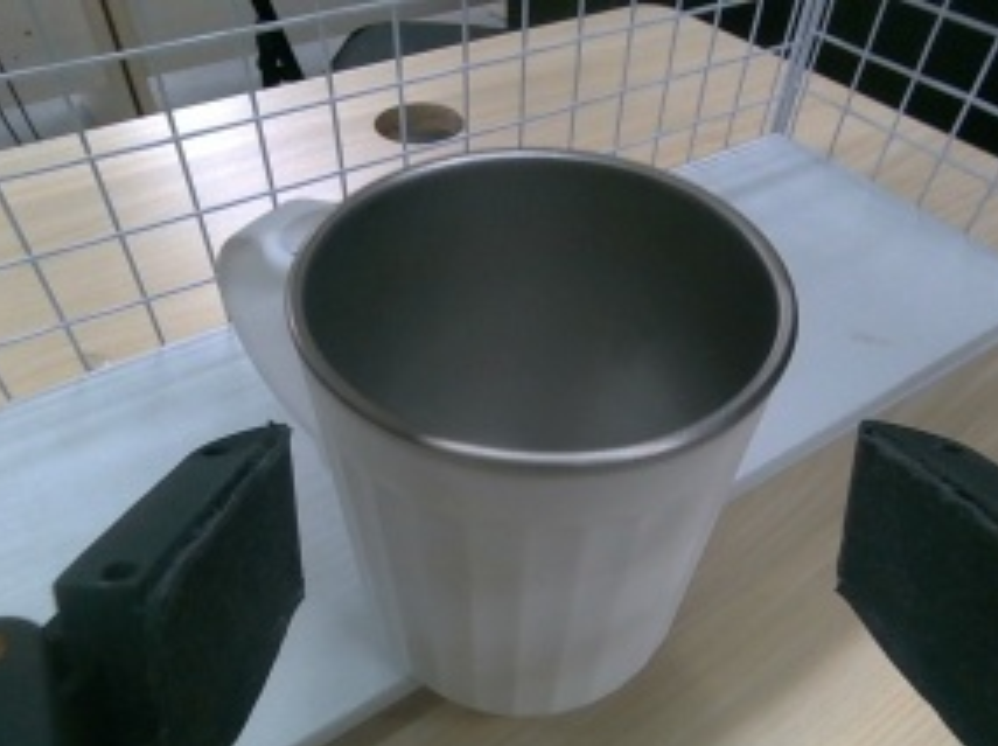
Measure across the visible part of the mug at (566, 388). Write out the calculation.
Real span ≈ 8.7 cm
Edges: (341, 501), (786, 279)
Span in pixels = sqrt((786 - 341)^2 + (501 - 279)^2) = 497 px
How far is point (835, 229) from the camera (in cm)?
33.1
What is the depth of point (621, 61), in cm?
47.9
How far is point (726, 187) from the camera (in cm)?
35.1
